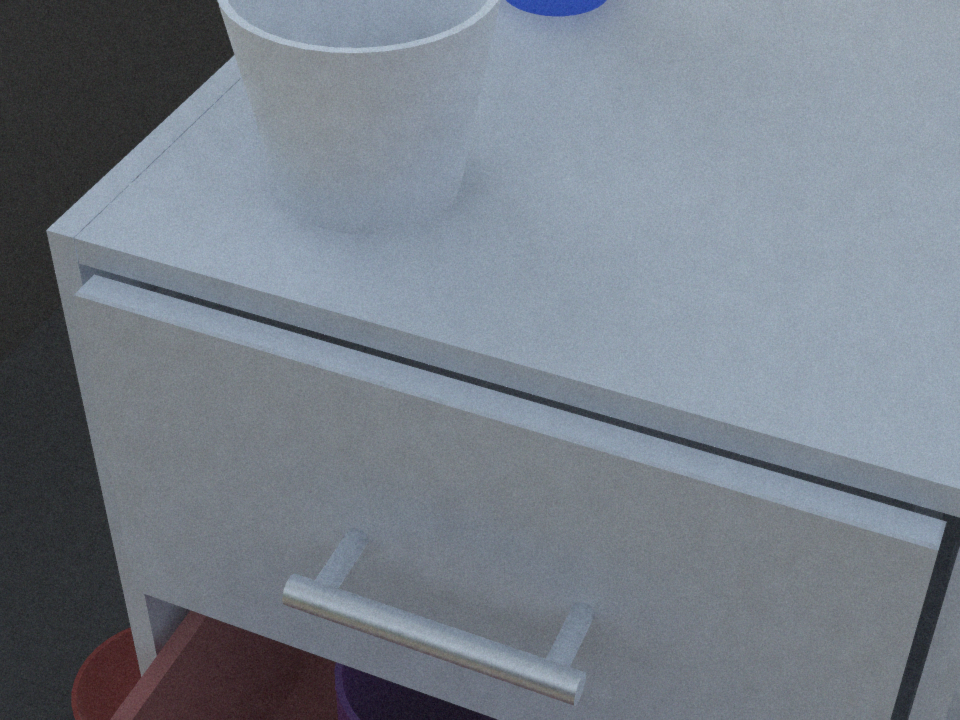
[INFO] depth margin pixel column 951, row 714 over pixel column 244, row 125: 35.8 cm
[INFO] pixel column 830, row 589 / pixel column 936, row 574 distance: 18.3 cm
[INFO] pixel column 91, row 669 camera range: 96.8 cm
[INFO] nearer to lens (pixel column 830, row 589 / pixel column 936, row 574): pixel column 830, row 589
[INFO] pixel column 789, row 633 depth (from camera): 48.7 cm
